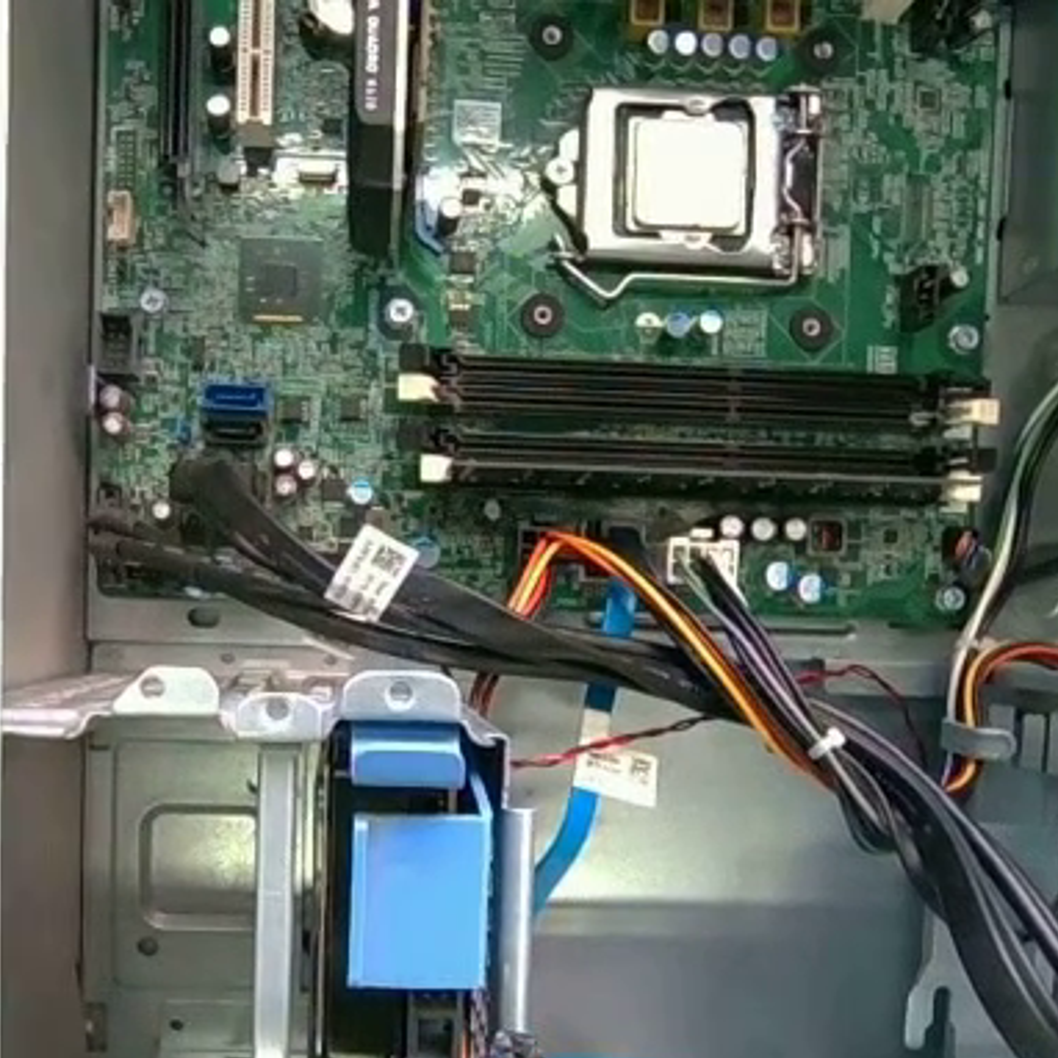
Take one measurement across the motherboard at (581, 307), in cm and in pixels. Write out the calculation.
True size ≈ 24.4 cm
Opposite edges: (97, 299), (983, 315)
Size in pixels = √((983 − 97)² + (315 − 299)²) = 886 px
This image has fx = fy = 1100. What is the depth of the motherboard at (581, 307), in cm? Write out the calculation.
Distance from the camera = focal length × true size / size in pixels = 1100 × 24.4 / 886 = 30.3 cm
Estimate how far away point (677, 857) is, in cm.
32.7
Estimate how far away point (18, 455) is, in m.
0.235
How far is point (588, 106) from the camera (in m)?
0.293
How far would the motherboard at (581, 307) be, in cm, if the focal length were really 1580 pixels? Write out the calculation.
Distance from the camera = focal length × true size / size in pixels = 1580 × 24.4 / 886 = 43.5 cm
